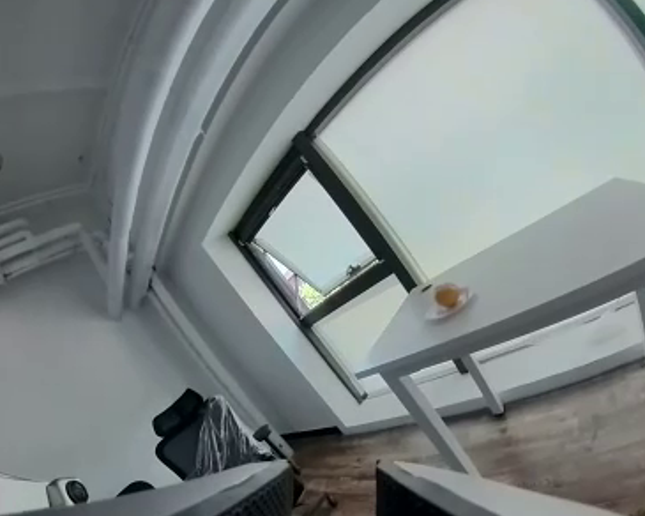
What depth would a depth sensor at the camera report for the surface at <488, 336>?
Options: 70cm | 46cm
Answer: 46cm
quick q: the surface at <144, 421> under 270cm from the cam?
Options: Yes | No
Answer: Yes
Does the surface at <122, 364> sit beyond the 450cm mark from the camera?
Options: Yes | No
Answer: No
Assess if the surface at <285, 424> is at a larger distance from the camera than the surface at <386, 248>.
Options: Yes | No
Answer: Yes
If I'm looking through this camera, how far away is the surface at <218, 460>?
Options: 109cm | 176cm
Answer: 109cm
